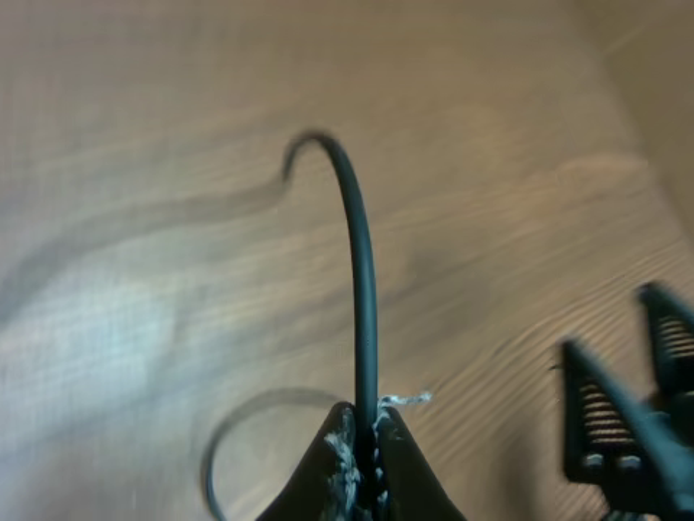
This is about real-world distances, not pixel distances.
Prompt: How long would a straight line from pixel (165, 479) to pixel (551, 417) be? Answer in a sentence.
Response: distance from pixel (165, 479) to pixel (551, 417) is roughly 37.0 centimeters

Prompt: Which one's nearer, pixel (592, 115) or pixel (210, 485)? Answer in a sentence.
Response: From the camera's viewpoint, the closer of pixel (592, 115) and pixel (210, 485) is pixel (210, 485).

Prompt: I want to know how far pixel (570, 29) is from the camera. Answer in a sentence.
Response: Pixel (570, 29) is at a depth of 75.2 centimeters.

Prompt: Please report the distance between the lens and pixel (165, 479). Answer in a sentence.
Response: The depth of pixel (165, 479) is 31.2 centimeters.

Prompt: Estimate the distance from the camera to pixel (639, 439). Answer in a sentence.
Response: Measured from the camera, pixel (639, 439) is 21.8 centimeters away.

Prompt: Guess how far pixel (551, 417) is from the lens. Answer in a sentence.
Response: The distance from the camera to pixel (551, 417) is 47.6 centimeters.

Prompt: Estimate the real-world distance between pixel (427, 452) and pixel (570, 29). Answer in a sentence.
Response: Going straight from pixel (427, 452) to pixel (570, 29) covers 71.5 centimeters.

